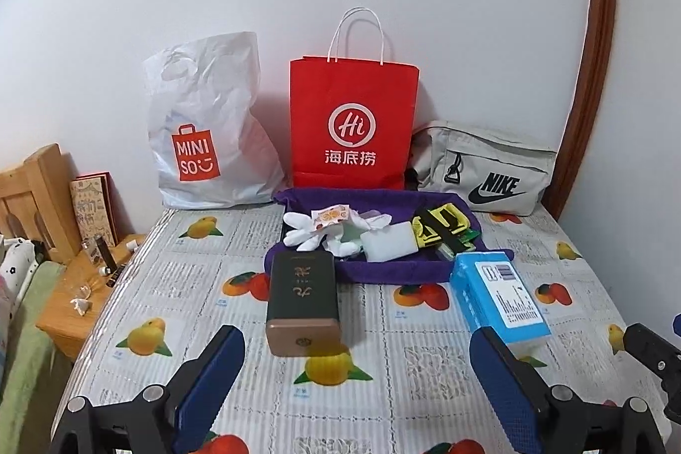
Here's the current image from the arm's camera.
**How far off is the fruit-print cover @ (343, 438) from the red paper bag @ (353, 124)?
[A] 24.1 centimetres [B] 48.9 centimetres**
B

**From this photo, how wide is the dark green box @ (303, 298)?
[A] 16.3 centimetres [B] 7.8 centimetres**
B

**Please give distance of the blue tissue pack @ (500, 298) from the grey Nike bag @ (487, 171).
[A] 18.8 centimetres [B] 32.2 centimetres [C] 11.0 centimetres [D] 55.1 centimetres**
B

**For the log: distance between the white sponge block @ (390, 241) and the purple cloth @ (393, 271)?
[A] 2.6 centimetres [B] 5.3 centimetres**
B

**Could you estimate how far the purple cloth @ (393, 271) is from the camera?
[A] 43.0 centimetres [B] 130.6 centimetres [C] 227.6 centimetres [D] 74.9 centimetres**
A

